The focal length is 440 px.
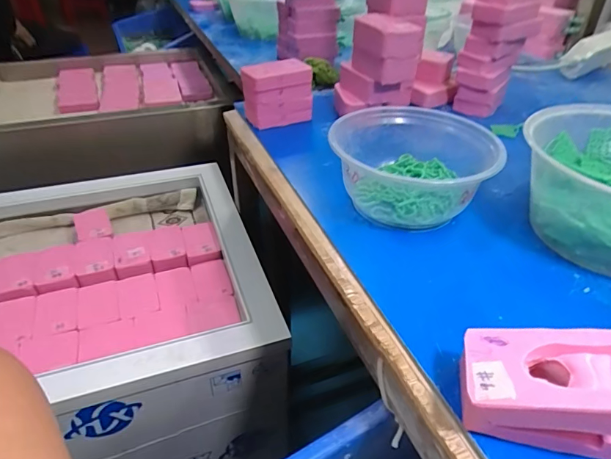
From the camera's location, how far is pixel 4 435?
0.218 meters

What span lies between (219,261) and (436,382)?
1.317ft

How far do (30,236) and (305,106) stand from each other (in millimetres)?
453

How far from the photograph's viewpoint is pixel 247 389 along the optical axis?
0.490 m

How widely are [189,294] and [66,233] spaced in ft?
0.830

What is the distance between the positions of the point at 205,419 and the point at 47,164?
548 millimetres

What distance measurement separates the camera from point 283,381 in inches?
19.68

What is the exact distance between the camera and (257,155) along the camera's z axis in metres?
0.455

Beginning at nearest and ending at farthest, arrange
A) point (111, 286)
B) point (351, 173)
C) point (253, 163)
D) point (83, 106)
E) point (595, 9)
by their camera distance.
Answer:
point (351, 173)
point (253, 163)
point (111, 286)
point (595, 9)
point (83, 106)

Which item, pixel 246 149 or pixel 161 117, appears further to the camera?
pixel 161 117

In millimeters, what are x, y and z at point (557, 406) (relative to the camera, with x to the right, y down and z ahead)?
(110, 78, 191)

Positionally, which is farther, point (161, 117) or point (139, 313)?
point (161, 117)

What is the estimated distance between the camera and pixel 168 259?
578 millimetres

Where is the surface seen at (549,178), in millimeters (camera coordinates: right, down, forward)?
(195, -41, 348)

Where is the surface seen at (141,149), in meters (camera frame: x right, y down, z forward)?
(-0.299, -0.146, 0.796)

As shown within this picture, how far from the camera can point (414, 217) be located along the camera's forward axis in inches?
13.48

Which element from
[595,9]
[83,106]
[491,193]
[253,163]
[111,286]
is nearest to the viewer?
[491,193]

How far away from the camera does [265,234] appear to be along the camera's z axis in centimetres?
99.7

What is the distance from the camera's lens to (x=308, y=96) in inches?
19.84

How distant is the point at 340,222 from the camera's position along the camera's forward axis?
1.237 feet

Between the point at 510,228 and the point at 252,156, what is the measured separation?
0.257 meters

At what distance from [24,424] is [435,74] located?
0.538 metres

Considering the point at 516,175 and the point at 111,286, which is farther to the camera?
the point at 111,286
